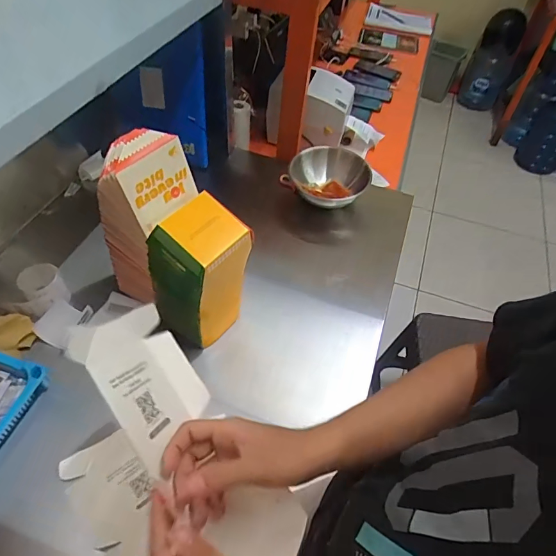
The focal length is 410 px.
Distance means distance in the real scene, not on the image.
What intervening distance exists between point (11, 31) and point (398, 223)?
3.076 ft

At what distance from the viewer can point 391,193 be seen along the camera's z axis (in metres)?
1.067

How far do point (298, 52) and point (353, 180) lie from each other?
0.315 metres

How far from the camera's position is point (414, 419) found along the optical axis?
403 mm

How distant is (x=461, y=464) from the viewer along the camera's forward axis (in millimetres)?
299

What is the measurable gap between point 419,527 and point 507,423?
4.49 inches

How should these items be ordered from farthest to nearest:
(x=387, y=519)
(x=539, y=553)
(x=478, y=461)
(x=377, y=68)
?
(x=377, y=68) > (x=387, y=519) > (x=478, y=461) > (x=539, y=553)

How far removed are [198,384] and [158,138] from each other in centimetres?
31.8

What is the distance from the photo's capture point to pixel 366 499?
0.406 m

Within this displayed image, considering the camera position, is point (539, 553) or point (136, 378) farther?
point (136, 378)

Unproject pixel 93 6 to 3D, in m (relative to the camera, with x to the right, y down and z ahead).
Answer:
(-0.447, -0.659, 1.005)

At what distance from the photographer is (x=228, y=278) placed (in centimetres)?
82.4

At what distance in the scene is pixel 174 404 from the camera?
17.42 inches

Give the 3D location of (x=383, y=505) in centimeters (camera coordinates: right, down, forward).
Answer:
(9.6, 20.6, 37.6)

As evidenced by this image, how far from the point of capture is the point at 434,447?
345 millimetres

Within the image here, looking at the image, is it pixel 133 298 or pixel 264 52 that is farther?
pixel 264 52

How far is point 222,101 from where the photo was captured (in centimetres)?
103.1

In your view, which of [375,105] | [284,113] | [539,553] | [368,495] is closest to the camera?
[539,553]

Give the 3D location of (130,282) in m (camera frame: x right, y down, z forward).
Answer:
(-0.271, 0.008, 0.764)

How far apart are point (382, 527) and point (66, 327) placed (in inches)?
24.89

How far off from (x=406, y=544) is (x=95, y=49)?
4.282ft

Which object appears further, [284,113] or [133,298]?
[284,113]

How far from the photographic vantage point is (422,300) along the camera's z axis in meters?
1.952
